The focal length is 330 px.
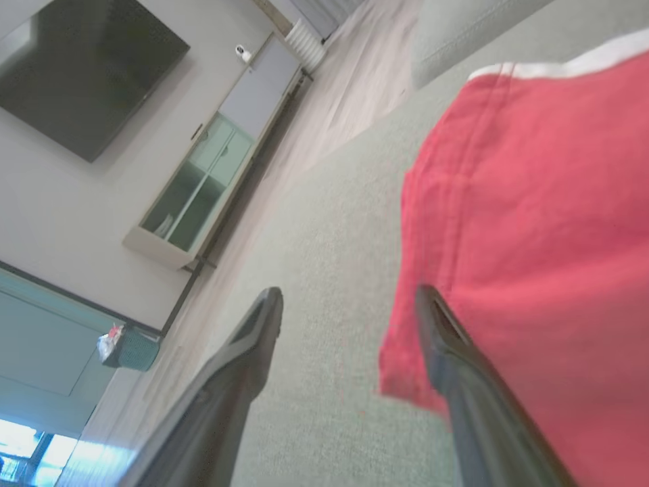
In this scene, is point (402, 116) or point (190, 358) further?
point (190, 358)

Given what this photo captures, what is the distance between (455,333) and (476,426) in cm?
2.5

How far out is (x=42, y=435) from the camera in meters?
2.237

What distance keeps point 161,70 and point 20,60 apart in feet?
2.559

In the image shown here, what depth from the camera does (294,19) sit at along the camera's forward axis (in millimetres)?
3505

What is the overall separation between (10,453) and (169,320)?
1.438 m

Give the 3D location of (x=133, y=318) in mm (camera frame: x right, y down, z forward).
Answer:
(-1151, 457, 2034)

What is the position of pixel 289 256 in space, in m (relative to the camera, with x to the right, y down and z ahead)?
(-0.037, 0.014, 0.352)

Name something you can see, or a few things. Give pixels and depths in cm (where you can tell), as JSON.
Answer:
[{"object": "white glass-fronted cabinet", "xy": [209, 176]}, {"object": "black flat screen", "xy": [74, 67], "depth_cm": 210.8}]

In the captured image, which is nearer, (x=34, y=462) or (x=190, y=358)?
(x=190, y=358)

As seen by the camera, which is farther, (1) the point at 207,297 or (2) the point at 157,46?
(2) the point at 157,46

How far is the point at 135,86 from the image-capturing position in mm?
2306

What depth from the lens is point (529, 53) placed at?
0.733 feet

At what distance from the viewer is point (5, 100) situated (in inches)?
73.46

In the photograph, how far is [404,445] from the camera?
0.140 meters

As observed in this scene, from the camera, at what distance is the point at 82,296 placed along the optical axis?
75.33 inches

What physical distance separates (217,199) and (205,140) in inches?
15.17

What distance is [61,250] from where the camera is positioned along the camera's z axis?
75.11 inches
